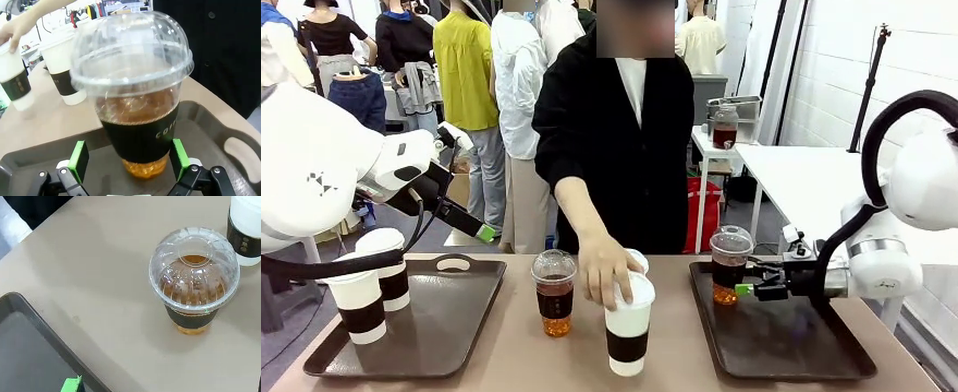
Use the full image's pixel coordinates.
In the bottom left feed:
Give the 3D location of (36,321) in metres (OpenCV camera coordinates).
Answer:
(-0.143, 0.042, 0.470)

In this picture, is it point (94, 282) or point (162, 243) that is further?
point (94, 282)

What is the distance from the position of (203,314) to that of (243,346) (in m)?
0.131

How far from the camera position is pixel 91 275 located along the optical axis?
1.643ft

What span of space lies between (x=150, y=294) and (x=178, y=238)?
180mm

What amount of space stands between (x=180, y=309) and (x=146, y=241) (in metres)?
0.220

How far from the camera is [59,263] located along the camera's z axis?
0.518 metres

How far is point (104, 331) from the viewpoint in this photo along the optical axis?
461 mm

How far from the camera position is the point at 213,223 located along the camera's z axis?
0.508 m

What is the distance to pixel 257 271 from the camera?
1.523 feet

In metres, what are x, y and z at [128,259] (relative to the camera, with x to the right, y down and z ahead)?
(-0.004, -0.055, 0.503)

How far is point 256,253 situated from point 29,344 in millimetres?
361

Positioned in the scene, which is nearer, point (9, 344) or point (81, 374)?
point (81, 374)

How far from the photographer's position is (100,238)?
527mm

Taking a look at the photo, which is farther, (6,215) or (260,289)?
(6,215)

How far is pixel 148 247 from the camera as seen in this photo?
19.93 inches

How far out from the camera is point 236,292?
45.5cm

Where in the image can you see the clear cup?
(192, 278)
